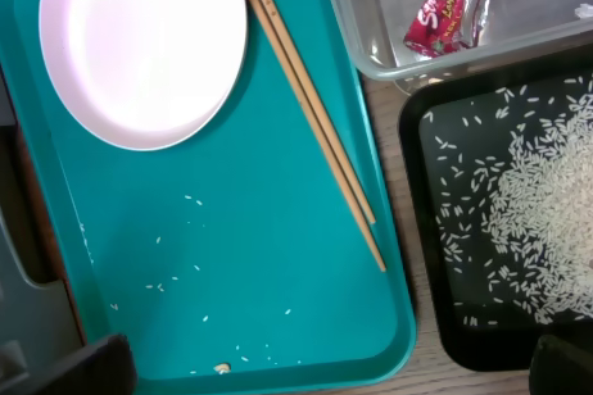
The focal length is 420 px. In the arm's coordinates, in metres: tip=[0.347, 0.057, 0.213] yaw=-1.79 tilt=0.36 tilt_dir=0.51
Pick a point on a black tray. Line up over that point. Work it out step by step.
Black tray: at (429, 232)
Where the gripper would land: (403, 206)
Error right in the image ≈ 0.019 m
Error up in the image ≈ -0.018 m
Image right, in the arm's axes = (cos(yaw), sin(yaw)) = (cos(-1.79), sin(-1.79)) = (-0.217, -0.976)
Image up, in the arm's axes = (-sin(yaw), cos(yaw)) = (0.976, -0.217)
Move = error right * image right + error up * image up = 0.019 * (-0.217, -0.976) + (-0.018) * (0.976, -0.217) = (-0.022, -0.015) m
Target = tip + move = (0.347, 0.057) + (-0.022, -0.015) = (0.325, 0.042) m
Length of the move = sqrt((-0.022)^2 + (-0.015)^2) = 0.027 m
Lined up before moving (within 0.02 m)? 0.027 >= 0.02, so no
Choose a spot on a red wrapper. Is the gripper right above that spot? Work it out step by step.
Red wrapper: at (444, 13)
Where the gripper would land: (403, 206)
Error right in the image ≈ 0.023 m
Error up in the image ≈ 0.127 m
Image right, in the arm's axes = (cos(yaw), sin(yaw)) = (cos(-1.79), sin(-1.79)) = (-0.217, -0.976)
Image up, in the arm's axes = (-sin(yaw), cos(yaw)) = (0.976, -0.217)
Move = error right * image right + error up * image up = 0.023 * (-0.217, -0.976) + 0.127 * (0.976, -0.217) = (0.119, -0.050) m
Target = tip + move = (0.347, 0.057) + (0.119, -0.050) = (0.466, 0.007) m
Length of the move = sqrt(0.119^2 + (-0.050)^2) = 0.129 m
Lined up (within 0.02 m)? 0.129 >= 0.02, so no
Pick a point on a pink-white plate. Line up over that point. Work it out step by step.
Pink-white plate: at (143, 53)
Where the gripper would land: (403, 206)
Error right in the image ≈ -0.213 m
Error up in the image ≈ 0.115 m
Image right, in the arm's axes = (cos(yaw), sin(yaw)) = (cos(-1.79), sin(-1.79)) = (-0.217, -0.976)
Image up, in the arm's axes = (-sin(yaw), cos(yaw)) = (0.976, -0.217)
Move = error right * image right + error up * image up = -0.213 * (-0.217, -0.976) + 0.115 * (0.976, -0.217) = (0.158, 0.183) m
Target = tip + move = (0.347, 0.057) + (0.158, 0.183) = (0.505, 0.240) m
Length of the move = sqrt(0.158^2 + 0.183^2) = 0.242 m
Lined up before moving (within 0.02 m)? 0.242 >= 0.02, so no
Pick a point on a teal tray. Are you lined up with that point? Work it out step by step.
Teal tray: at (295, 310)
Where the gripper would land: (403, 206)
Error right in the image ≈ -0.082 m
Error up in the image ≈ -0.090 m
Image right, in the arm's axes = (cos(yaw), sin(yaw)) = (cos(-1.79), sin(-1.79)) = (-0.217, -0.976)
Image up, in the arm's axes = (-sin(yaw), cos(yaw)) = (0.976, -0.217)
Move = error right * image right + error up * image up = -0.082 * (-0.217, -0.976) + (-0.090) * (0.976, -0.217) = (-0.070, 0.100) m
Target = tip + move = (0.347, 0.057) + (-0.070, 0.100) = (0.277, 0.157) m
Length of the move = sqrt((-0.070)^2 + 0.100^2) = 0.122 m
Lined up (within 0.02 m)? 0.122 >= 0.02, so no
